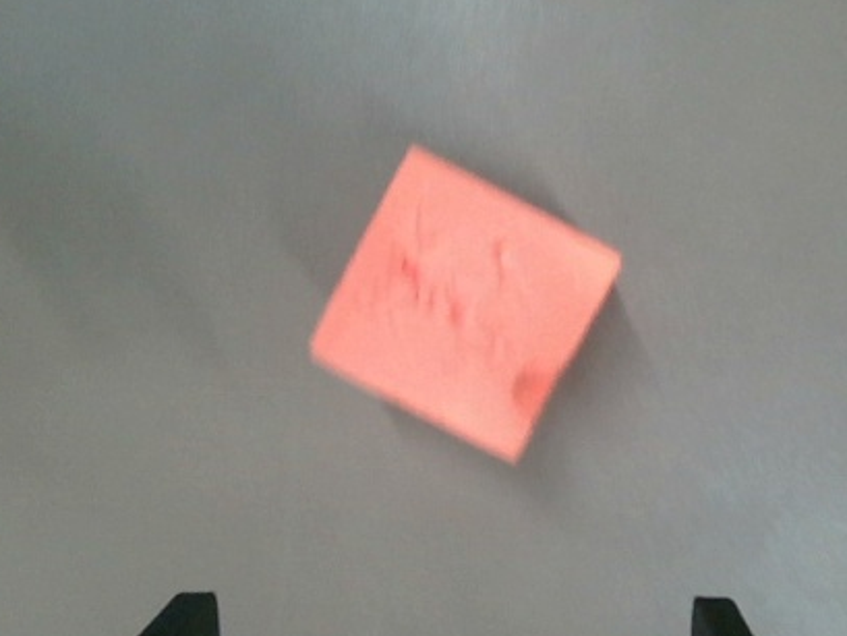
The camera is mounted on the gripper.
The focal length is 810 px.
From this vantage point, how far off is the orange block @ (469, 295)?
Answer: 20.7 cm
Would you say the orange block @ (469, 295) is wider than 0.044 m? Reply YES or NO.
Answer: YES
